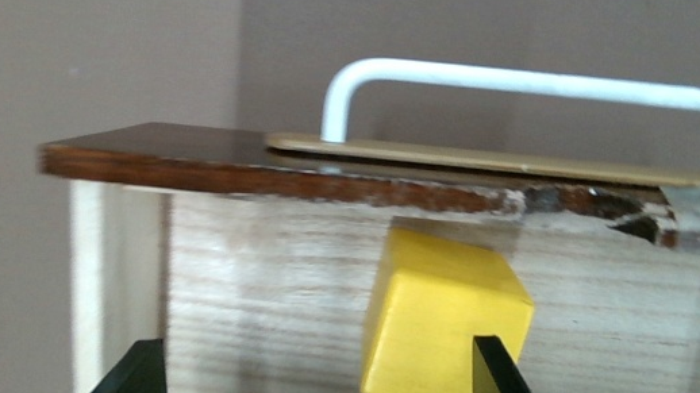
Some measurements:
If the wrist camera rolled 180 degrees about its lens axis, on which side of the yellow block at (x=445, y=291) would the handle at (x=661, y=95) appear, right or left? -> Left.
If the photo were cut vertically halfway between the yellow block at (x=445, y=291) and the handle at (x=661, y=95), would the handle at (x=661, y=95) be on the left or right piece? -> Right.
Working up from the photo's lower edge, would the handle at (x=661, y=95) be met sooner than the yellow block at (x=445, y=291)? -> No.
